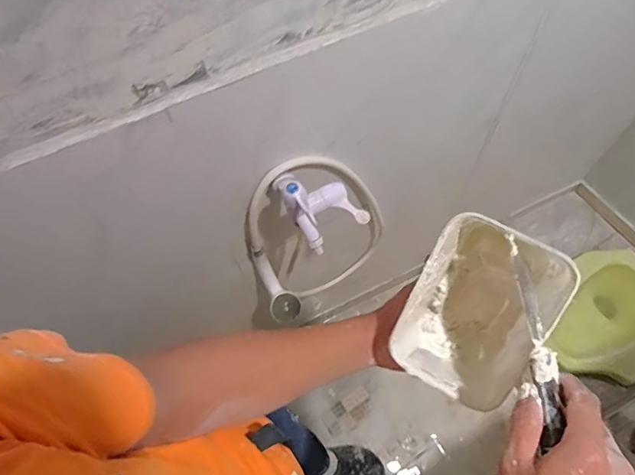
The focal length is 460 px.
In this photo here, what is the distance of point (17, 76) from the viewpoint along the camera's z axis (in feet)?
1.463

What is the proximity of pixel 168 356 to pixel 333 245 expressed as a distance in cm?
66.8

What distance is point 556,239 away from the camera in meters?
1.555

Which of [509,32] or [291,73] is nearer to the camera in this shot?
[291,73]

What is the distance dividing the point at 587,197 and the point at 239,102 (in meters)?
1.455

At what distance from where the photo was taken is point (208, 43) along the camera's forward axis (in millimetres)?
512

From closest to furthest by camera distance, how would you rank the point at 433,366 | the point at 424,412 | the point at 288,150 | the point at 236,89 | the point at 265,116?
the point at 433,366, the point at 236,89, the point at 265,116, the point at 288,150, the point at 424,412

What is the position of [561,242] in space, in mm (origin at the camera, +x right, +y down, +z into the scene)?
(823, 18, 1558)

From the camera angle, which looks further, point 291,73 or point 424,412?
point 424,412

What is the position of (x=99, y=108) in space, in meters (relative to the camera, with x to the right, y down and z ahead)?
(-0.246, -0.145, 0.512)

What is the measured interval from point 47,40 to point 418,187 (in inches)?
33.22

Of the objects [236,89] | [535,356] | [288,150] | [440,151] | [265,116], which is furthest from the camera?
[440,151]

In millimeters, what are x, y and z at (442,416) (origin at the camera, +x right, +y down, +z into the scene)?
(367, 526, 1351)

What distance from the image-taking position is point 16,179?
525mm

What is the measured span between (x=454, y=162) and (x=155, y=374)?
869 mm

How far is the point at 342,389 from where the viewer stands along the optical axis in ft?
4.662

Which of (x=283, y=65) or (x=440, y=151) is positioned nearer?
(x=283, y=65)

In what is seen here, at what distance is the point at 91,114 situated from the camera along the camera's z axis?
0.513 m

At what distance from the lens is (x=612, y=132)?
138.3 centimetres

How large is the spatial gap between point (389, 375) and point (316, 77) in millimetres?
1043

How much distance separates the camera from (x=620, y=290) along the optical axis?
5.158 feet

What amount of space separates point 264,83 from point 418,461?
118.5 centimetres

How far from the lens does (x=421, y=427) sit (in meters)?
1.370
